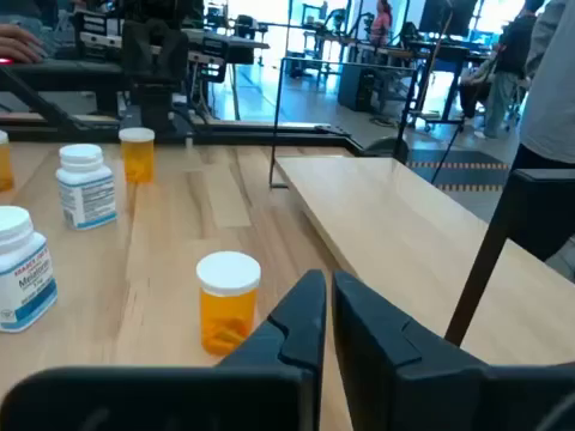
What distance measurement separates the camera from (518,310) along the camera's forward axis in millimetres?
302

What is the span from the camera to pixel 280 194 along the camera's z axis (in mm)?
556

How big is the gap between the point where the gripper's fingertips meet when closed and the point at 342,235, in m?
0.275

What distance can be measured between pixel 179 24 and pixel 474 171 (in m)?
2.571

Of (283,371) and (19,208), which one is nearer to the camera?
(283,371)

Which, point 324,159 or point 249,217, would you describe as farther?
point 324,159

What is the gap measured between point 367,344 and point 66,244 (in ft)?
1.316

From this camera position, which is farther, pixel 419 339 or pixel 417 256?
pixel 417 256

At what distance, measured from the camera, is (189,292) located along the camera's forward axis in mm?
350

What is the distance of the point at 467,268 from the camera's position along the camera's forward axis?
0.349 m

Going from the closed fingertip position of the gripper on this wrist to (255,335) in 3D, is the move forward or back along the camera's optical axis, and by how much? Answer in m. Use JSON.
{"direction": "back", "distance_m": 0.041}

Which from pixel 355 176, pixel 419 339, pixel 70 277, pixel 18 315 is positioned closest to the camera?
pixel 419 339

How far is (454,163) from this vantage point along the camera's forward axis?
275.5 centimetres

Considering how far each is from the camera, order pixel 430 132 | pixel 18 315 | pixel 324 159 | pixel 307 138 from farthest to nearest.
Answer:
1. pixel 430 132
2. pixel 307 138
3. pixel 324 159
4. pixel 18 315

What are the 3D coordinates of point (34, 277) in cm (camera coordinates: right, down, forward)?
(-18.7, 4.6, 28.7)

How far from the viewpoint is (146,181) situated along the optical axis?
550 millimetres

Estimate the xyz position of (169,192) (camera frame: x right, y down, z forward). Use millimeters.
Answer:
(-159, -31, 527)

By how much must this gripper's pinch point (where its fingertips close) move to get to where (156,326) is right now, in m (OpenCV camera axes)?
(-0.117, 0.069, 0.202)

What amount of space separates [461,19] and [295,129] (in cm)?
329.4

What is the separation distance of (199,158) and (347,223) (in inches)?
13.47

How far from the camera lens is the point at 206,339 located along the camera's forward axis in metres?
0.289

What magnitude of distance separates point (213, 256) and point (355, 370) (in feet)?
0.704

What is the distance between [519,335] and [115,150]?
0.618 meters

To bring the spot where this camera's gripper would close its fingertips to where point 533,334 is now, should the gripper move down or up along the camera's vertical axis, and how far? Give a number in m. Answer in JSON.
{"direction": "down", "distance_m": 0.068}

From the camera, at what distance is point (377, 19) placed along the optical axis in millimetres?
3194

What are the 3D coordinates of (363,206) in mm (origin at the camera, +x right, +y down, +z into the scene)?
(88, -10, 445)

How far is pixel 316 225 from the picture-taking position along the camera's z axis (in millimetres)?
408
